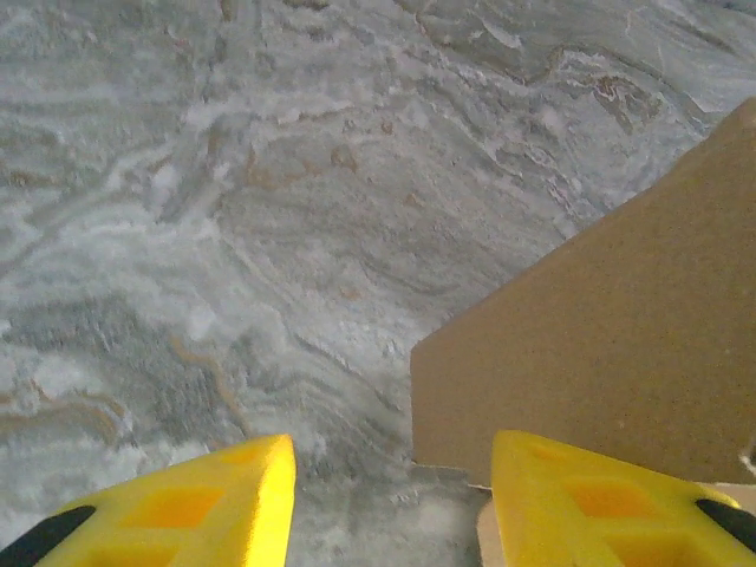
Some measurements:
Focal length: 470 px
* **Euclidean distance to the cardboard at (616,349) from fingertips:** 50 mm
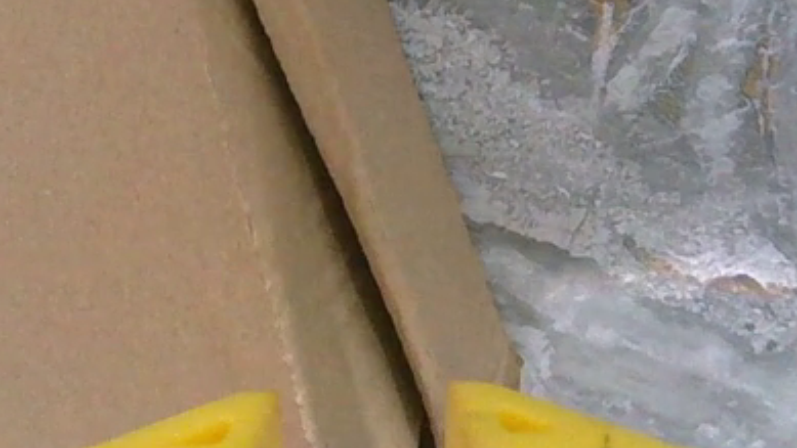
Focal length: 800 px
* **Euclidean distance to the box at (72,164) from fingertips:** 79 mm
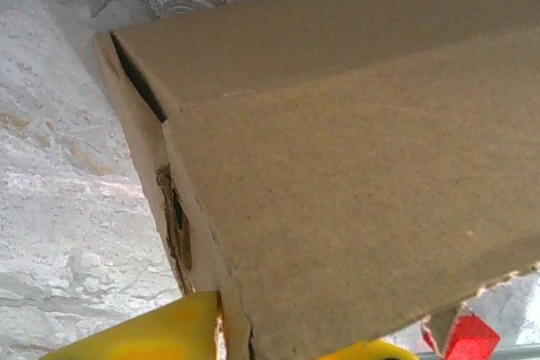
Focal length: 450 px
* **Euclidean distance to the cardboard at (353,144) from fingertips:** 45 mm
